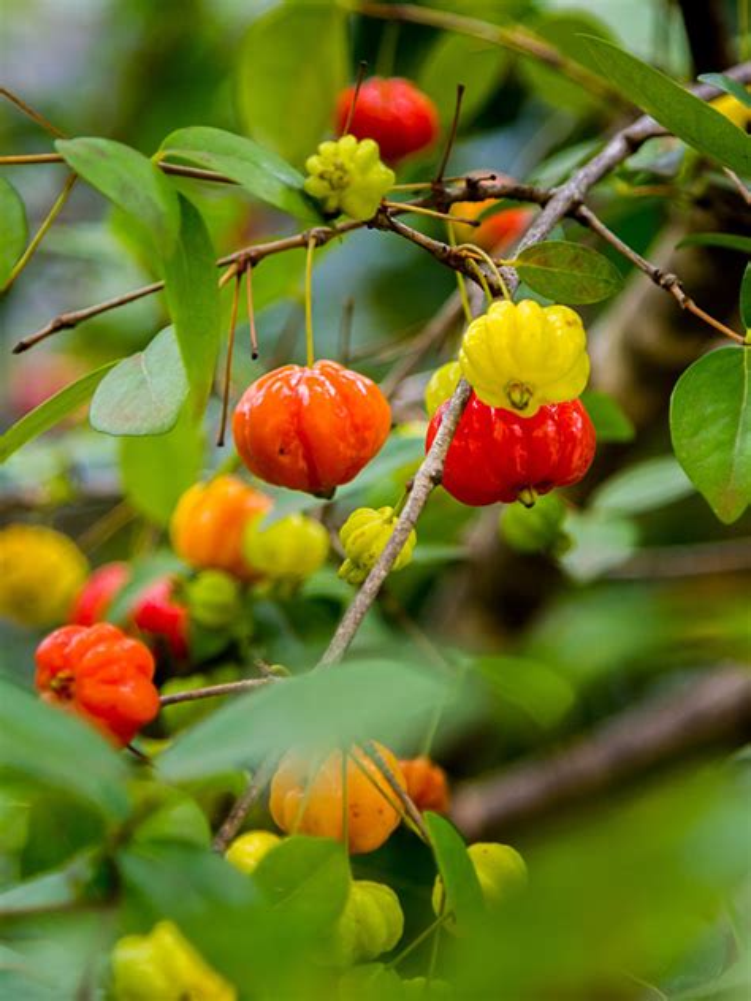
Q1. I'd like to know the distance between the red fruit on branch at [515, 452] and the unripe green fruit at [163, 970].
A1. ~10.1 cm

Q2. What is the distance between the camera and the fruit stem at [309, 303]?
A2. About 33.3 cm from the camera.

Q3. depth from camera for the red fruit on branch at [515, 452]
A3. That's 31.4 cm.

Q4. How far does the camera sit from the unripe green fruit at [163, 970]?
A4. 26.5 cm, roughly.

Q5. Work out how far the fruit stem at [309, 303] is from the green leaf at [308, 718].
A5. Around 11.8 cm.

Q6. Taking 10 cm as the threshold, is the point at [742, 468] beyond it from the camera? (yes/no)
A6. Yes

